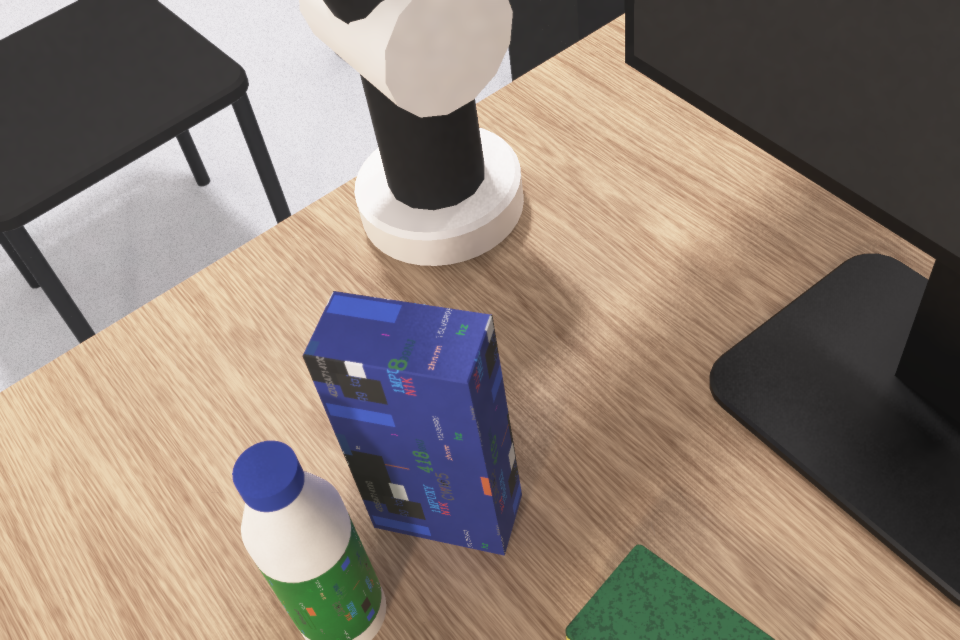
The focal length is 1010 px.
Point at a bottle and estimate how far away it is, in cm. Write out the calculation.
Location: (307, 546)
Edge pixels: (258, 567), (352, 523)
Size in the image = sqrt((352 - 258)**2 + (567 - 523)**2) = 104 px
Actual size ~ 4.9 cm
Depth = focal length * actual size / size in the image = 1010 * 4.9 / 104 = 47.6 cm
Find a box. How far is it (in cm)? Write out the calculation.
Location: (420, 417)
Edge pixels: (336, 437), (507, 408)
Size in the image = sqrt((507 - 336)**2 + (437 - 408)**2) = 173 px
Actual size ~ 9.1 cm
Depth = focal length * actual size / size in the image = 1010 * 9.1 / 173 = 53.1 cm
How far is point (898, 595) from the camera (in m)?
0.549
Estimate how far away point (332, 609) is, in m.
0.520
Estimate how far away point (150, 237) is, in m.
1.995
